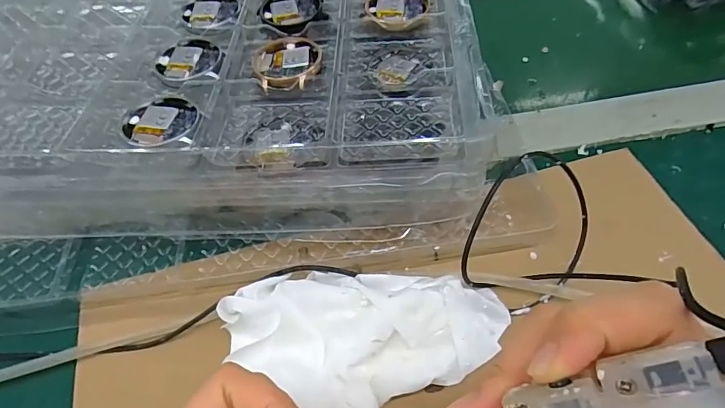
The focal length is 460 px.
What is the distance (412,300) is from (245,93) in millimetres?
159

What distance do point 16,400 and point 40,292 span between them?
0.064 metres

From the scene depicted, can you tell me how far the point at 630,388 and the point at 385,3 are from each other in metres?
0.282

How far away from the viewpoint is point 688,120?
0.334 metres

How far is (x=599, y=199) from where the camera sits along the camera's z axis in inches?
11.65

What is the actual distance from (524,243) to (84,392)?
26.2 centimetres

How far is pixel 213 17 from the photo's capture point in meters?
0.328

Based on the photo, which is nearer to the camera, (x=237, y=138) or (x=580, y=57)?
(x=237, y=138)

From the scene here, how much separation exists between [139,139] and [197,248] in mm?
76

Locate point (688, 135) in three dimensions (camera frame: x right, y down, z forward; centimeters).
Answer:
(23.5, -5.0, 33.1)

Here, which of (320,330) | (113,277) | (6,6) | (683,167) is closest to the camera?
(320,330)

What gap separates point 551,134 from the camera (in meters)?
0.333

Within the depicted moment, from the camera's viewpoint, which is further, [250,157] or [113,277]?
[113,277]

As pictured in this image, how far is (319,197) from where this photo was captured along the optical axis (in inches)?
9.90

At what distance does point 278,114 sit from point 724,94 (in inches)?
12.96

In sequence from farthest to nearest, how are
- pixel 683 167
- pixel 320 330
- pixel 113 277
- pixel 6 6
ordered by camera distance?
pixel 6 6, pixel 683 167, pixel 113 277, pixel 320 330

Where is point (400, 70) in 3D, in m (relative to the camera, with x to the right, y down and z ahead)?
(0.024, -0.085, 0.291)

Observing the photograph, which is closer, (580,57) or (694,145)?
(694,145)

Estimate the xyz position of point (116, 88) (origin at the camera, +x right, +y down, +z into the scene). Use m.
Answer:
(-0.156, -0.073, 0.287)

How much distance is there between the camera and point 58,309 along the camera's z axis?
10.64 inches

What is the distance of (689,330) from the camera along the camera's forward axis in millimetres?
125

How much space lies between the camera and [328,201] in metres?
0.259

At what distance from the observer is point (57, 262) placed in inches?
11.40
